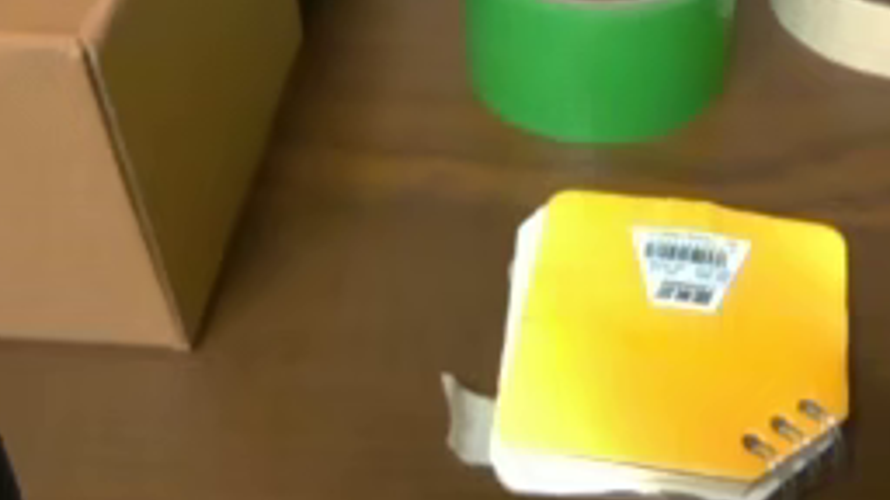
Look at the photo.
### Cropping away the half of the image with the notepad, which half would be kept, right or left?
Left.

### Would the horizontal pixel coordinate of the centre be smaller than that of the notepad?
Yes.

